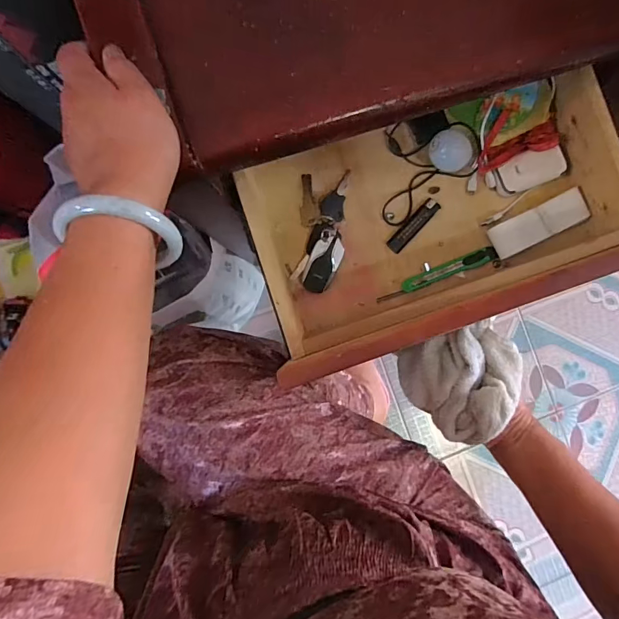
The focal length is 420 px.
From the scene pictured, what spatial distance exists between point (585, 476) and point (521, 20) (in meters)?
0.43

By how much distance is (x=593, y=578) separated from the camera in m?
0.36

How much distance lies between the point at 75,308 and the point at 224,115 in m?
0.18

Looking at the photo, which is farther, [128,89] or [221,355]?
[221,355]

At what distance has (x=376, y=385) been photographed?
0.74 metres

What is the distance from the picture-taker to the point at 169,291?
508 mm

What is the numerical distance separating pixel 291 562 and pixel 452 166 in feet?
1.35

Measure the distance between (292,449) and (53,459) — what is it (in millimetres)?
223

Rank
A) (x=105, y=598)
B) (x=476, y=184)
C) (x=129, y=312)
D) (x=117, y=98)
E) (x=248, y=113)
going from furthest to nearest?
(x=476, y=184)
(x=248, y=113)
(x=117, y=98)
(x=129, y=312)
(x=105, y=598)

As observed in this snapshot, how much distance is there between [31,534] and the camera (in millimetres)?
211

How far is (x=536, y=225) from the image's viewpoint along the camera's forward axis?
451 millimetres

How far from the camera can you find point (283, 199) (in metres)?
0.49

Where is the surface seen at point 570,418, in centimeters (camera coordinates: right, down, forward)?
(52.9, 22.0, 78.5)

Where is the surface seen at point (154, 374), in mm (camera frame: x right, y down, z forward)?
(-138, 58, 415)

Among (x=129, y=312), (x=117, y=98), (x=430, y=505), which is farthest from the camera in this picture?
(x=430, y=505)

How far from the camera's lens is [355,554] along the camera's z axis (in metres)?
0.32

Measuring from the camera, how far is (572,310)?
79.1 cm

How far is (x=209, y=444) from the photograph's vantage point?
1.336 ft

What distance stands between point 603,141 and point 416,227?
0.22 metres

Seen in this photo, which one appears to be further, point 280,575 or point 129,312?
point 280,575

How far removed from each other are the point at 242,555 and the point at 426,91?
0.41 meters

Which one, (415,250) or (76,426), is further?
(415,250)

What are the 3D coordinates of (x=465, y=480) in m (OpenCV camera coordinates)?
(0.311, 0.331, 0.796)
